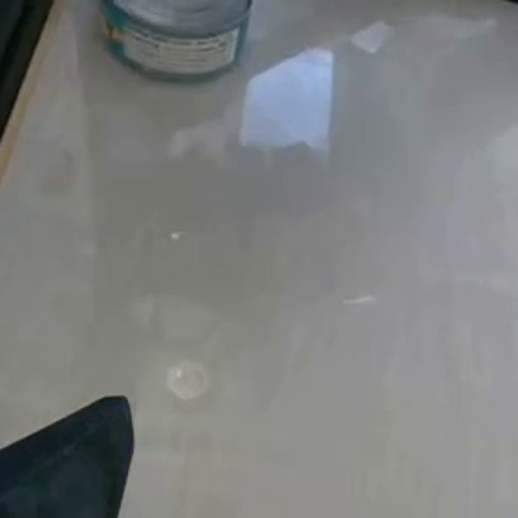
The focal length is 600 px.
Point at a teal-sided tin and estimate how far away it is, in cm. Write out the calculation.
Location: (174, 37)
Opposite edges: (108, 40), (244, 40)
Apparent span = 244 − 108 = 136 px
True span ≈ 7.4 cm
Distance = focal length × true span / apparent span = 600 × 7.4 / 136 = 32.6 cm
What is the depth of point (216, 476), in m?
0.236
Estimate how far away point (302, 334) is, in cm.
27.6
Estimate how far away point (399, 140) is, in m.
0.354
